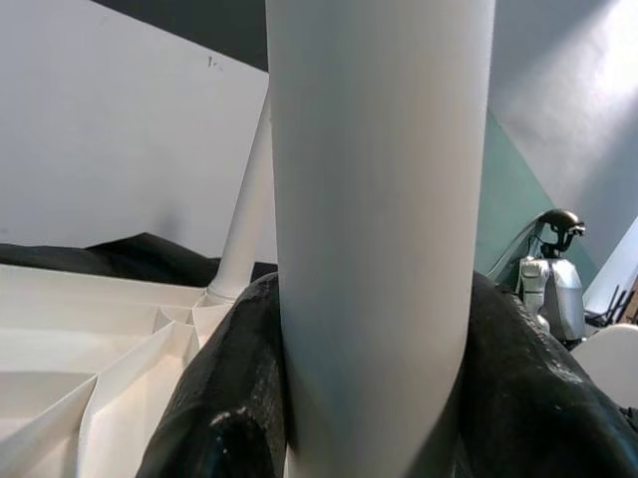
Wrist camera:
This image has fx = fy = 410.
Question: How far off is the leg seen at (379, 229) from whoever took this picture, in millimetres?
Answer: That's 58 mm.

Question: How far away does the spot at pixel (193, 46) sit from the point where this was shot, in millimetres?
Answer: Roughly 523 mm.

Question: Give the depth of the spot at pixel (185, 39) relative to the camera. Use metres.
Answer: 0.516 m from the camera.

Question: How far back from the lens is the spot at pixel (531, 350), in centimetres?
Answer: It's about 6.0 cm away.

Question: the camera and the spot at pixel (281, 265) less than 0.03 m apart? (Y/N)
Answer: N

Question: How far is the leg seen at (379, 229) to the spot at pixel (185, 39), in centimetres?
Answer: They're about 55.9 cm apart.

